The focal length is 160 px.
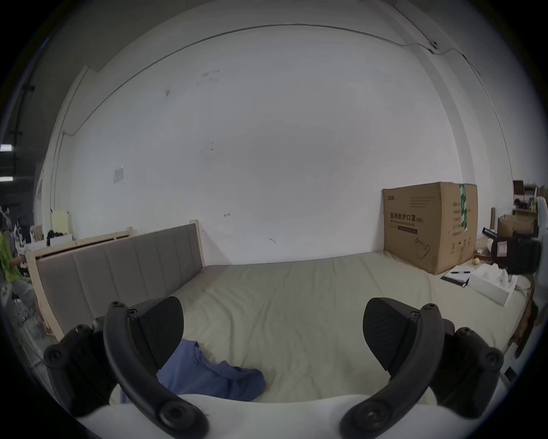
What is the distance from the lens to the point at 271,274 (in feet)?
3.196

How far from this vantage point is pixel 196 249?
1138 mm

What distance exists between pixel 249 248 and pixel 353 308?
874 mm

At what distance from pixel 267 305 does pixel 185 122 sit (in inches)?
62.33

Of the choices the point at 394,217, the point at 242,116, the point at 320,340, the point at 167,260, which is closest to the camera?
the point at 320,340

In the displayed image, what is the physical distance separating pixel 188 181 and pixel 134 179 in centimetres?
75.8

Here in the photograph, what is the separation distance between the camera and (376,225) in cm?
115.1

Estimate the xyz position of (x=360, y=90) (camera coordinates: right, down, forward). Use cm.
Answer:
(79.1, -118.2, 102.9)

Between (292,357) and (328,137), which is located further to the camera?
(328,137)

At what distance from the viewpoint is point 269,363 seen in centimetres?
33.1

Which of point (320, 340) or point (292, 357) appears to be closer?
point (292, 357)

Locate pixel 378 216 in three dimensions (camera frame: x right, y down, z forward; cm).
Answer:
(84.5, -3.0, 114.3)

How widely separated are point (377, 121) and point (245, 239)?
1.506 meters

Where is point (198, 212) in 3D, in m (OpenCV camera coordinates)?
(-0.622, -0.061, 1.236)

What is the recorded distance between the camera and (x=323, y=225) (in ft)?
3.875

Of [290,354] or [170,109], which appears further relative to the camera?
[170,109]

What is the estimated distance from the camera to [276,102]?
1111 millimetres

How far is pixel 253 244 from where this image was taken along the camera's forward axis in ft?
4.025

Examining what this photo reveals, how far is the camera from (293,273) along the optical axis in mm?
954

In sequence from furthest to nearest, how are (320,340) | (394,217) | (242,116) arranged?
(242,116)
(394,217)
(320,340)

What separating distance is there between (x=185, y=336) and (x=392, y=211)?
4.680 ft

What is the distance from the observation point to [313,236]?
1192 mm

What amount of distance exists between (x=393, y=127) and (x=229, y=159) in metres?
1.466
